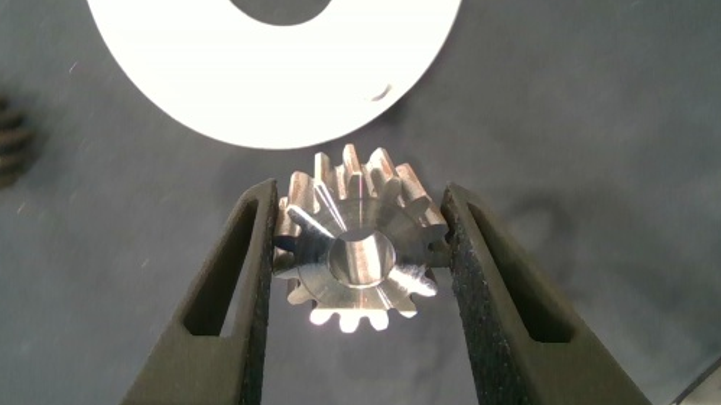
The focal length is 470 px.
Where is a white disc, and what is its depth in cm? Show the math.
Pixel: (276, 39)
Edge pixels: (110, 51), (439, 51)
Apparent size = 439 - 110 = 329 px
True size ≈ 12.2 cm
Depth = focal length × true size / apparent size = 470 × 12.2 / 329 = 17.4 cm
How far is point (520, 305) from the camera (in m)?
0.091
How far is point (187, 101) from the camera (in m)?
0.177
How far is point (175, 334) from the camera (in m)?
0.075
